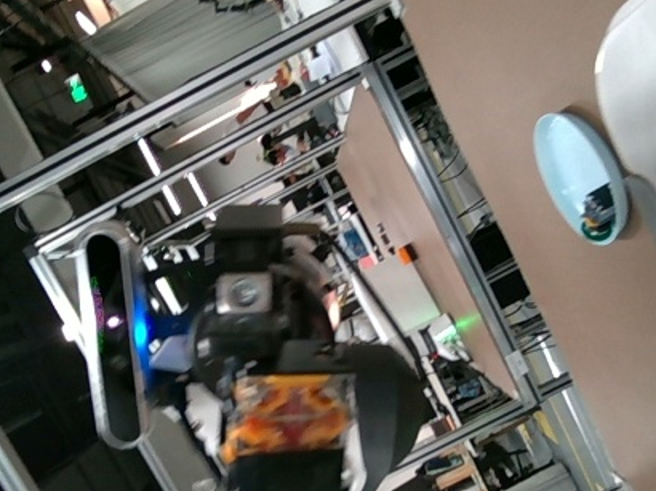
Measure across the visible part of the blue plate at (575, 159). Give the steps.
Actual span: about 17.4 cm
Opposite edges: (550, 113), (613, 239)
Apparent span = sqrt((613 - 550)^2 + (239 - 113)^2) = 141 px
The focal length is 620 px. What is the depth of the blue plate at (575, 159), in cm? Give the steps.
Distance = focal length * actual span / apparent span = 620 * 17.4 / 141 = 76.5 cm
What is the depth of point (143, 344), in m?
0.306
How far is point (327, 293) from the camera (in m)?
0.321
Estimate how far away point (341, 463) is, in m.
0.209
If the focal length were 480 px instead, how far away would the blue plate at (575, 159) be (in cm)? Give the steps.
Distance = focal length * actual span / apparent span = 480 * 17.4 / 141 = 59.2 cm
